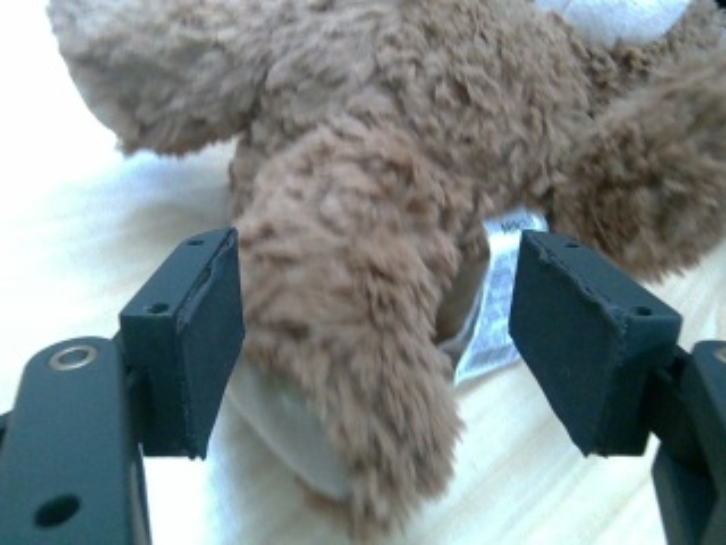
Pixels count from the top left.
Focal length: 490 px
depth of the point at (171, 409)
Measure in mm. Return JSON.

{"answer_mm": 76}

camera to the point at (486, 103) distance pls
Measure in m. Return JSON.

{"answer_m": 0.167}

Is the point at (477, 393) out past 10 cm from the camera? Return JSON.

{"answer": true}

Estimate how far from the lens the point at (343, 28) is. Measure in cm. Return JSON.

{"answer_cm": 16.9}

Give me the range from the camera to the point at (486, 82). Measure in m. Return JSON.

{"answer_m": 0.167}

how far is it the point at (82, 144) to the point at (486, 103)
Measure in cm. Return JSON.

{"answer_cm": 20.6}

